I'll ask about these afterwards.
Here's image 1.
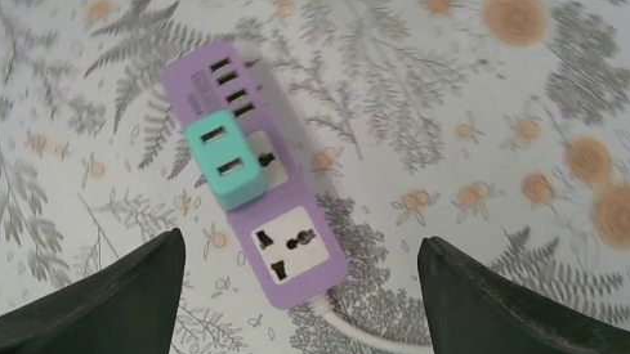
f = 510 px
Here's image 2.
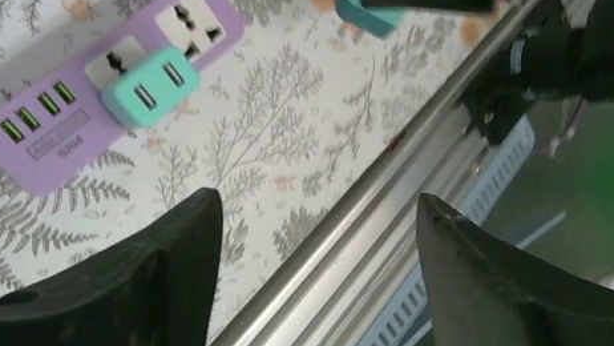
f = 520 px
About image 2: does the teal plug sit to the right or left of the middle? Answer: left
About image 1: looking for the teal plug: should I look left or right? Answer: left
